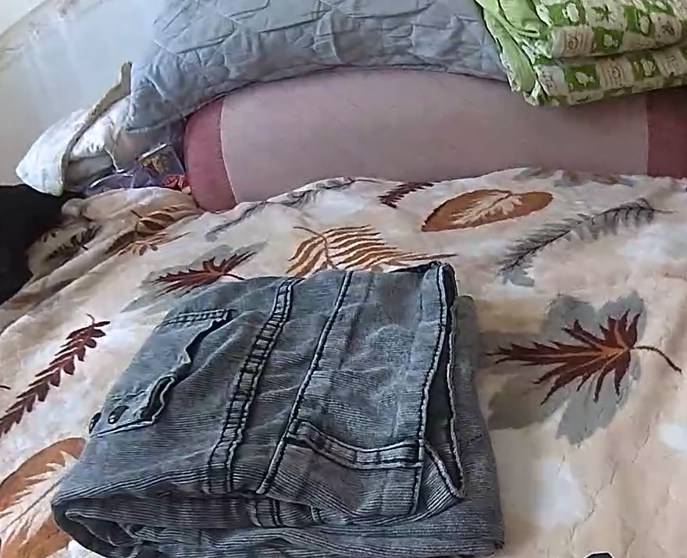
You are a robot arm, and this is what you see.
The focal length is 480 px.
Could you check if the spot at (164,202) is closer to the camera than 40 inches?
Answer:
yes
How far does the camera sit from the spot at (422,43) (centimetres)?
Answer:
59.8 centimetres
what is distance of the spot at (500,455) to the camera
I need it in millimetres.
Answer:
228 millimetres
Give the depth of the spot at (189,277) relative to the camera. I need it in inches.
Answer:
20.0 inches
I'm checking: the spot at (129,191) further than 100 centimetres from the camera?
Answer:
no
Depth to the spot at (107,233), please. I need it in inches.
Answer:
27.0 inches
